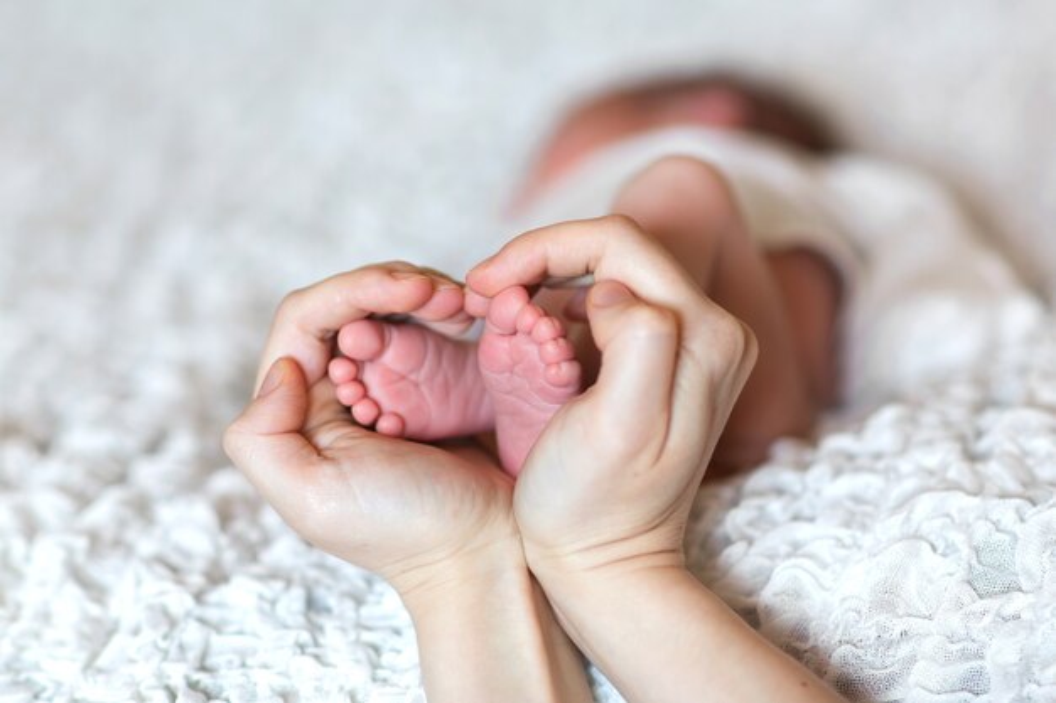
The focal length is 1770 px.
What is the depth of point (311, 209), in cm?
108.9
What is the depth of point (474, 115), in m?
1.258
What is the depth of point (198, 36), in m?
1.333
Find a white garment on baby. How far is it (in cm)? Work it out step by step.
Position in the image: (857, 233)
Opposite edges: (609, 147), (1024, 329)
Apparent size = sqrt((1024 - 609)**2 + (329 - 147)**2) = 453 px
Real size ~ 25.0 cm
Distance = focal length * real size / apparent size = 1770 * 25.0 / 453 = 97.7 cm
